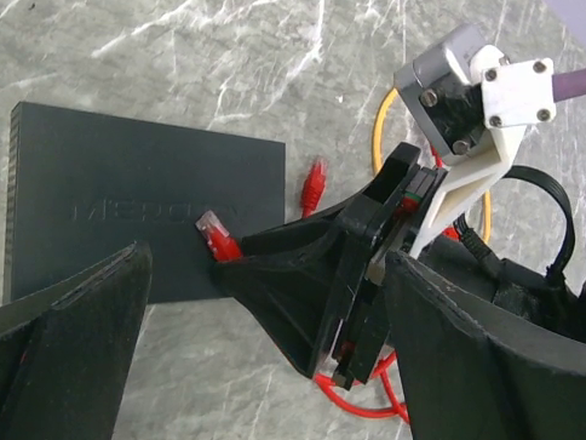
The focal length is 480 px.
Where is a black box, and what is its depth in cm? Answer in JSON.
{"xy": [99, 181], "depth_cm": 24.0}
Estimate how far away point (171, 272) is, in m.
0.262
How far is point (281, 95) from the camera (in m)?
0.351
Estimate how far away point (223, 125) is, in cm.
31.8
